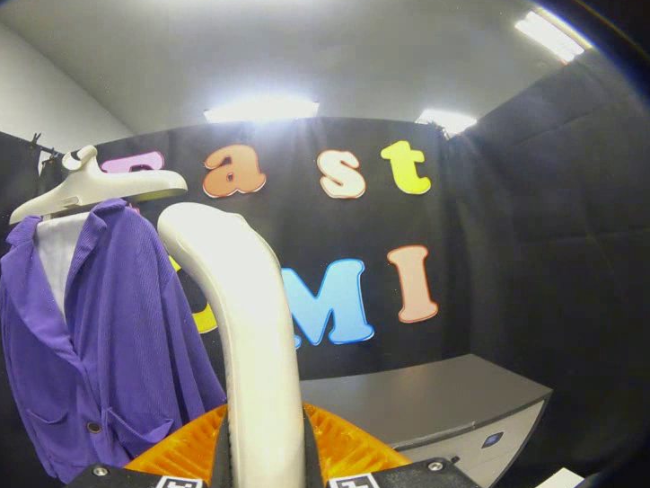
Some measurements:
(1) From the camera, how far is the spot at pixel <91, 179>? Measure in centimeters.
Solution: 37.2 cm
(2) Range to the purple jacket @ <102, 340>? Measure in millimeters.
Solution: 293 mm
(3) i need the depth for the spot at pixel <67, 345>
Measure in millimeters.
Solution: 272 mm
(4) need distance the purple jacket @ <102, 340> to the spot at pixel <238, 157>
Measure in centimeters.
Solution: 93.3 cm
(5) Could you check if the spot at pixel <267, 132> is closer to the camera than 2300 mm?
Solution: Yes
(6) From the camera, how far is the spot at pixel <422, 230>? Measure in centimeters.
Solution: 113.0 cm
